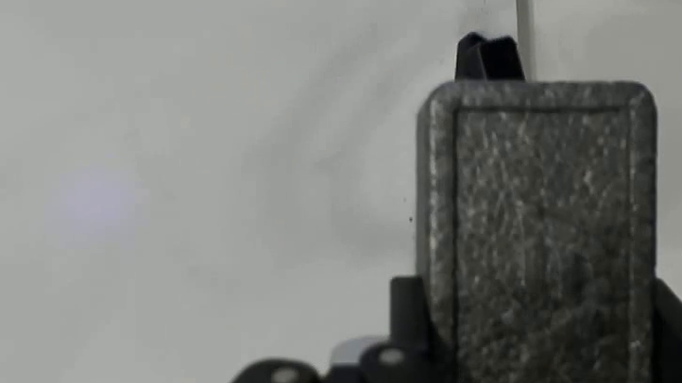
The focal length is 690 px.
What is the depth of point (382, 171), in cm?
33.6
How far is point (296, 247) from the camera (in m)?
0.30
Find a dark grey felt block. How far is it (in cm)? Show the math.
Location: (542, 213)
Edges: (420, 273), (653, 275)
Apparent size = √((653 - 420)² + (275 - 273)²) = 233 px
Real size ≈ 4.9 cm
Depth = focal length · real size / apparent size = 690 · 4.9 / 233 = 14.5 cm
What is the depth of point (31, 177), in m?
0.24
